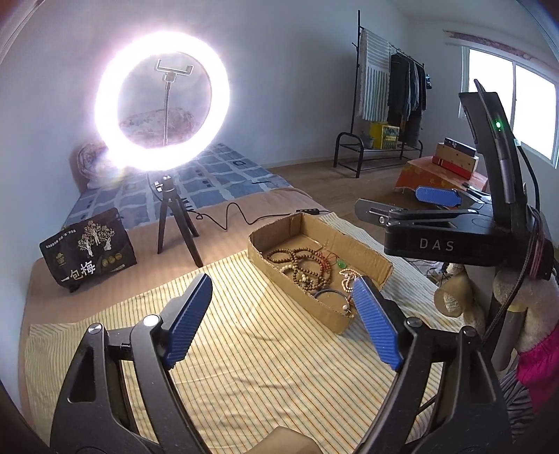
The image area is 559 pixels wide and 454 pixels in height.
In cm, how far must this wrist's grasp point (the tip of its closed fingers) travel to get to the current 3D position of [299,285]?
28.2

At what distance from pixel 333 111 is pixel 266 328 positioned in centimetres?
225.1

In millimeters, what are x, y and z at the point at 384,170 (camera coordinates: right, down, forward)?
(1165, -562, 2169)

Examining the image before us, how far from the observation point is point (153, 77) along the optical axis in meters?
0.27

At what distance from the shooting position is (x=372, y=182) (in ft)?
5.97

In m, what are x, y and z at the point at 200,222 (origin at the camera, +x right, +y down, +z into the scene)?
(-0.230, 0.006, 0.591)

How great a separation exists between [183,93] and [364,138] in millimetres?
2021

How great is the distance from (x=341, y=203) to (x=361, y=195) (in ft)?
0.84

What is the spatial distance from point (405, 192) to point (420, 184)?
6.54 inches

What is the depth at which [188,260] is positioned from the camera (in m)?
0.46

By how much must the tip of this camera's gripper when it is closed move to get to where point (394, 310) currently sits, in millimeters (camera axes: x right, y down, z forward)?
(51, 5, -50)

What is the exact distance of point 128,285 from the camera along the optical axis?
1.213ft

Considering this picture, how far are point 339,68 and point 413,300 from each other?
89.95 inches

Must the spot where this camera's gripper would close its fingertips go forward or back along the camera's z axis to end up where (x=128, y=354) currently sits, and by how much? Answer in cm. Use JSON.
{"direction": "back", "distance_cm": 7.8}

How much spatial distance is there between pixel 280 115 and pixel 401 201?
1280mm

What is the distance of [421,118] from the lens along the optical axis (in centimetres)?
193.6

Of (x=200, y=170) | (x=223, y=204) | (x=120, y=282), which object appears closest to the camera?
(x=120, y=282)

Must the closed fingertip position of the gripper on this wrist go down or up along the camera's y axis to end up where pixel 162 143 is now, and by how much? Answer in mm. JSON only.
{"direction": "up", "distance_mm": 176}

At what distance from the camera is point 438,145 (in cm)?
144.8

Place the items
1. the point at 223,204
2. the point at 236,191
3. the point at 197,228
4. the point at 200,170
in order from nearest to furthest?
the point at 197,228 < the point at 223,204 < the point at 236,191 < the point at 200,170

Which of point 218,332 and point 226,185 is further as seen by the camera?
point 226,185

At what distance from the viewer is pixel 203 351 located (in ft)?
0.90

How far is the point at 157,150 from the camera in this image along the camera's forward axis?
1.075 ft

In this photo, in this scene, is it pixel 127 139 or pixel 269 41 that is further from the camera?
pixel 269 41

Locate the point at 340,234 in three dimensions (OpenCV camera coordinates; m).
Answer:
(0.132, 0.031, 0.461)

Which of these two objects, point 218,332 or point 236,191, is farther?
point 236,191

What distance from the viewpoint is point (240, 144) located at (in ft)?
5.76
